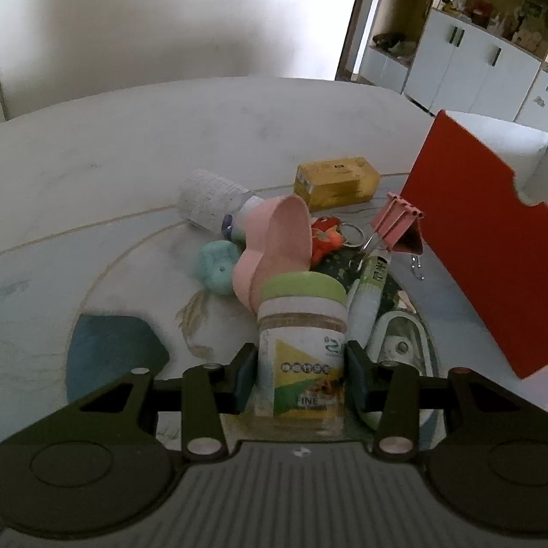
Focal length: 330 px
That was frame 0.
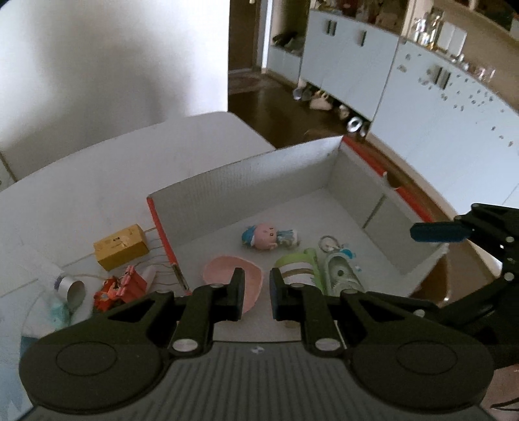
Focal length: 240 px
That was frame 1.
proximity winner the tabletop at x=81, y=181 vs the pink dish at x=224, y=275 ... pink dish
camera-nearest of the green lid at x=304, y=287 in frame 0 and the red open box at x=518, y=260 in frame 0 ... green lid
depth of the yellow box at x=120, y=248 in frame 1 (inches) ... 10.0
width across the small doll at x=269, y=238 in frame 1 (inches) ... 1.2
